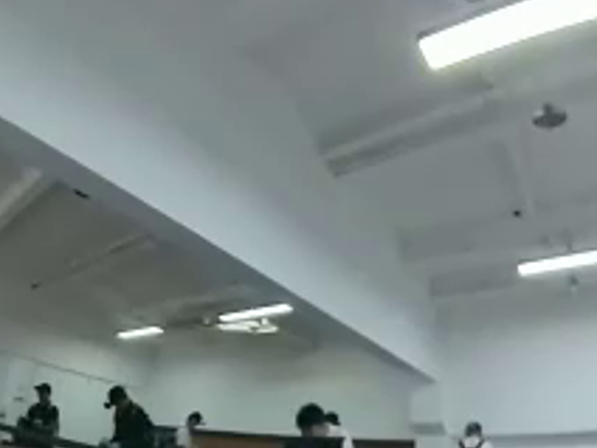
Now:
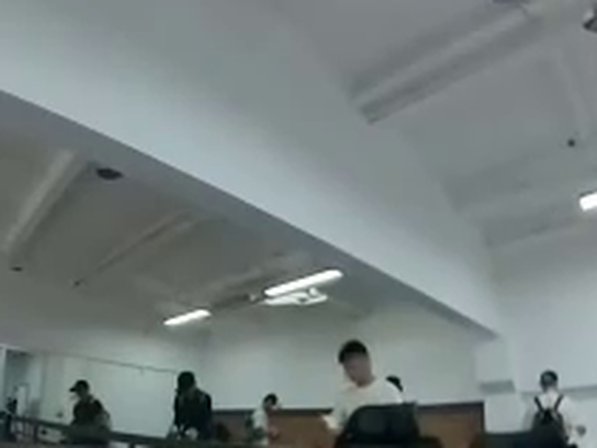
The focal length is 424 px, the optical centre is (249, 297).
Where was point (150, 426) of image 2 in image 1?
[87, 435]
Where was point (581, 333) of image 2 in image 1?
[513, 385]
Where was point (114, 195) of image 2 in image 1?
[82, 210]
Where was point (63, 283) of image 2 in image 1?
[20, 284]
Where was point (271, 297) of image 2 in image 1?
[224, 322]
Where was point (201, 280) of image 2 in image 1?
[158, 298]
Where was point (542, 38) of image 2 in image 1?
[497, 121]
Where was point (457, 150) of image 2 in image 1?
[411, 209]
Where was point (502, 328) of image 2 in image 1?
[439, 374]
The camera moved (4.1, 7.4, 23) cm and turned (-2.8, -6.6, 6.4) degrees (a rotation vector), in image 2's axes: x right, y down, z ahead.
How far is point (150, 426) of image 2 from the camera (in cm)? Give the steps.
Same point in image 1: (87, 435)
Lens distortion: too large to triangulate
Estimated depth ≈ 570.4 cm
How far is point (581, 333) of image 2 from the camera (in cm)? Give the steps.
Same point in image 1: (513, 385)
Lens distortion: too large to triangulate
Estimated depth ≈ 395.8 cm
